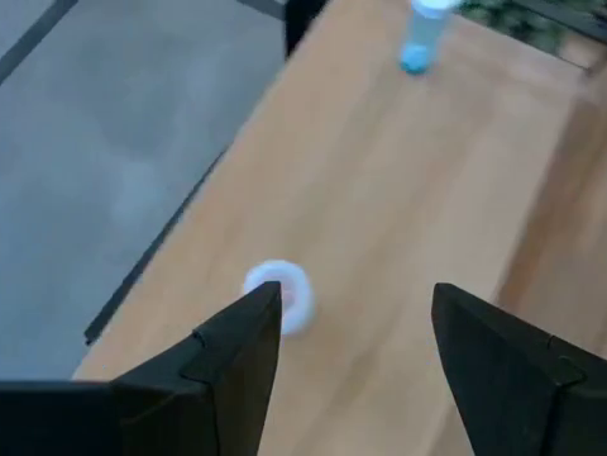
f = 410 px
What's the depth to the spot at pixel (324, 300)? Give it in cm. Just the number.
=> 24.5
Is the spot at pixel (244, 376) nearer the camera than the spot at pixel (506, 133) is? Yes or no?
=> Yes
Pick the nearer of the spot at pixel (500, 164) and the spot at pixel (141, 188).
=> spot at pixel (500, 164)
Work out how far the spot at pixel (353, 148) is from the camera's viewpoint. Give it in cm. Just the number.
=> 27.4
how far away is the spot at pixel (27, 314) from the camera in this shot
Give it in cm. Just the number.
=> 119.5
